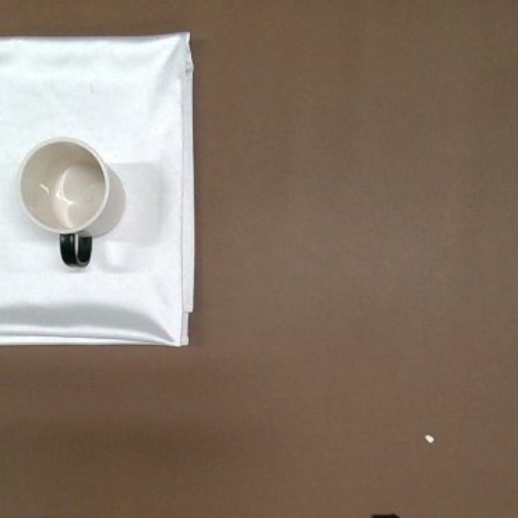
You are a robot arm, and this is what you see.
Measured from the camera, the mug is 620 mm away.
A grasp on the mug requires a jaw opening of about 102 mm.
